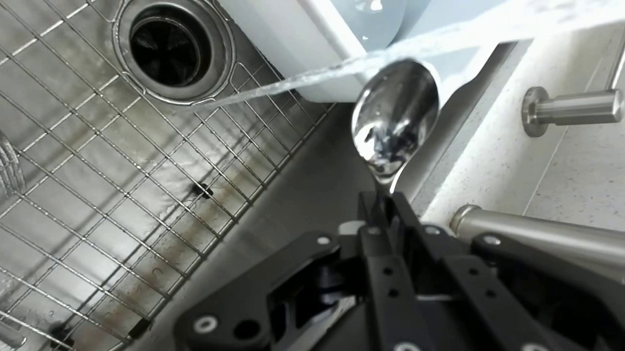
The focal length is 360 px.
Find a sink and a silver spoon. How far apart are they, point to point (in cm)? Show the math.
Sink: at (303, 194), depth: about 41.5 cm
Silver spoon: at (398, 114), depth: about 16.3 cm
Difference in the image plane: about 7.1 cm
Depth difference = 41.5 - 16.3 = 25.2 cm
Straight-line distance = sqrt(difference in the image plane^2 + depth difference^2) = sqrt(7.1^2 + 25.2^2) = 26.2 cm
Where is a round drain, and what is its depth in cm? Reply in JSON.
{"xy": [168, 49], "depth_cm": 40.2}
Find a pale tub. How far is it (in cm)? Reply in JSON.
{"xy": [288, 39], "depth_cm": 33.0}
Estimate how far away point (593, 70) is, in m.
0.445
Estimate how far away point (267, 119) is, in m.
0.446
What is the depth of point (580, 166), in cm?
38.4
